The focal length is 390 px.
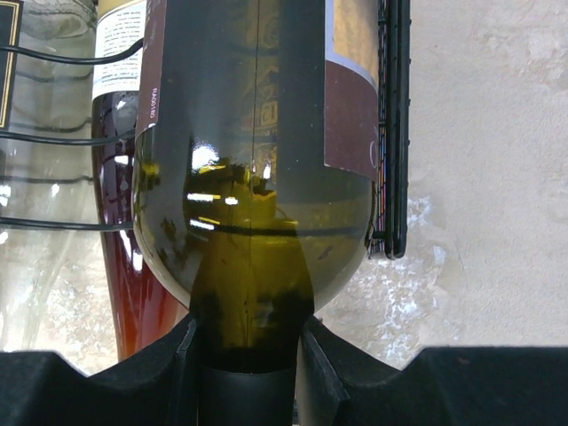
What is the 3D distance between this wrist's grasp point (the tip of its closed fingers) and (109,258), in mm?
122

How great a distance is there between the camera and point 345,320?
0.258 metres

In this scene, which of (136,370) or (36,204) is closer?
(136,370)

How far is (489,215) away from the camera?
25.6 cm

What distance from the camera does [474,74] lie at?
0.268 metres

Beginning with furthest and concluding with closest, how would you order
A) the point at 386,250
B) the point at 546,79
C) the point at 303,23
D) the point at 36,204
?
the point at 546,79, the point at 36,204, the point at 386,250, the point at 303,23

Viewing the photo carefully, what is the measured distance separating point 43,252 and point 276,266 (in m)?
0.264

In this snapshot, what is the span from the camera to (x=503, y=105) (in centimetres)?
26.3

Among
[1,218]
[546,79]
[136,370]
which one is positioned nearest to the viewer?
[136,370]

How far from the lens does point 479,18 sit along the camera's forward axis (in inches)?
10.70

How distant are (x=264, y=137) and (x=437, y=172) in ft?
0.656

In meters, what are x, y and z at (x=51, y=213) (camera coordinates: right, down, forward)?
(-0.168, 0.000, 0.265)

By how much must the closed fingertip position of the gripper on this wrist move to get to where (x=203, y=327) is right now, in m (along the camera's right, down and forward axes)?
(-0.009, -0.006, -0.039)

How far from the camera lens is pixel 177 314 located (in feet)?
0.747

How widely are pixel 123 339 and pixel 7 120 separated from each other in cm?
14.4

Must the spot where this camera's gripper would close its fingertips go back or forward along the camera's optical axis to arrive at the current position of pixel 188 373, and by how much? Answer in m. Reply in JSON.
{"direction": "back", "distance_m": 0.055}

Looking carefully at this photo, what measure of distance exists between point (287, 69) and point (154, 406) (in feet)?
0.256

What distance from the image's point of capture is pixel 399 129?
12.0 cm

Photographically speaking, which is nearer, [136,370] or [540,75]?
[136,370]

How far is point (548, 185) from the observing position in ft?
0.836

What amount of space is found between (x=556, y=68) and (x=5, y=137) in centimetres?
34.3

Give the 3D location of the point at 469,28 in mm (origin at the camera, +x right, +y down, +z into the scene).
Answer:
(125, -126, 272)

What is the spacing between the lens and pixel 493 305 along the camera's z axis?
25.0 centimetres

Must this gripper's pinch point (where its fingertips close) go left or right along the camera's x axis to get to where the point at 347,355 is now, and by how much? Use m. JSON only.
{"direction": "right", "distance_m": 0.027}

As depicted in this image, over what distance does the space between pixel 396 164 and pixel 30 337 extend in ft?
0.967

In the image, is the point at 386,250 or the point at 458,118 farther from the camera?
the point at 458,118

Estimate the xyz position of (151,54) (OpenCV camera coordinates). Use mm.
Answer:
(-36, -43, 103)
